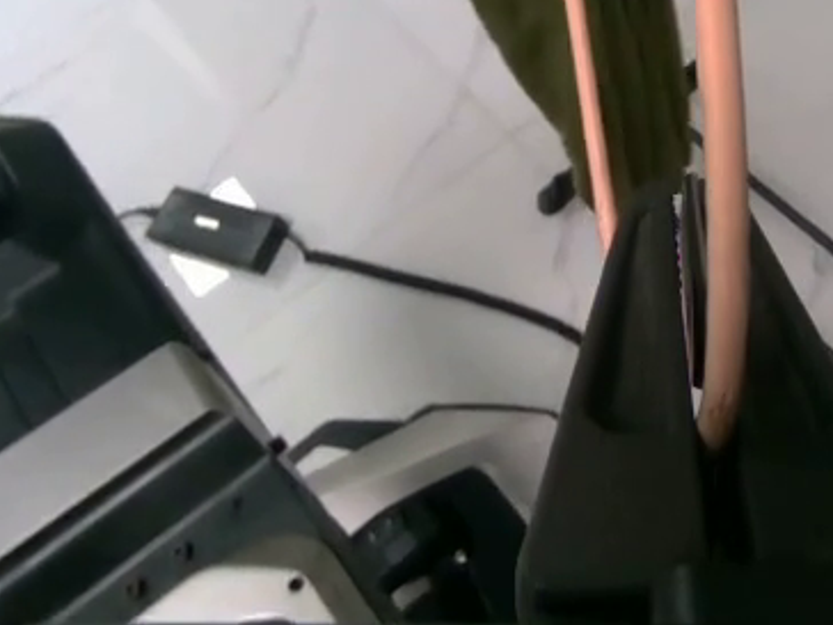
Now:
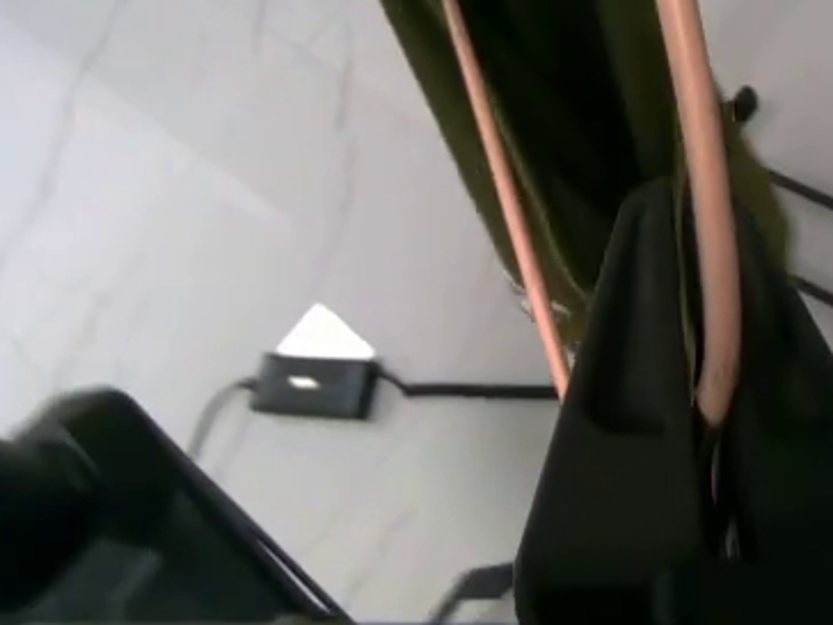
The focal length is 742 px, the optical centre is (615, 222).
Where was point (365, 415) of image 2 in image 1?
[262, 268]
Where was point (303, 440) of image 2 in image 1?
[193, 279]
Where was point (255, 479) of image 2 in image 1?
hidden
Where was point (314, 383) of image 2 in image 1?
[219, 226]
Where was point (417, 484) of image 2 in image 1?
[298, 344]
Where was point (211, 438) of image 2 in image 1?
hidden
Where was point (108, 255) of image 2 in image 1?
[31, 52]
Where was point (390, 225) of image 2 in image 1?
[331, 97]
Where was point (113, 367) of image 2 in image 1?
hidden
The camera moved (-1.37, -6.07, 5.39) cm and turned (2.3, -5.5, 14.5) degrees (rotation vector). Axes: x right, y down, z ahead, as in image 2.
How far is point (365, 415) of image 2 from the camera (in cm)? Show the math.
In image 1: (262, 268)
Lens distortion: small
Without the rotation = (262, 268) rotated by (-2.3, 5.5, -14.5) degrees = (369, 371)
Parallax in y = 371 - 415 = -44 px
Pixels from centre = 371 - 222 = 149 px
Depth = (focal length * move down - pixels from centre * move ahead) / parallax = (742 * (-6.07) - 149 * 5.39) / (-44) = (-4503.94 - 803.11) / (-44) = -5307.05 / (-44) = 120.6 cm
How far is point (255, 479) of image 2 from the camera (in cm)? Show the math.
In image 1: hidden, so can't triangulate
Depth ≈ 121.2 cm
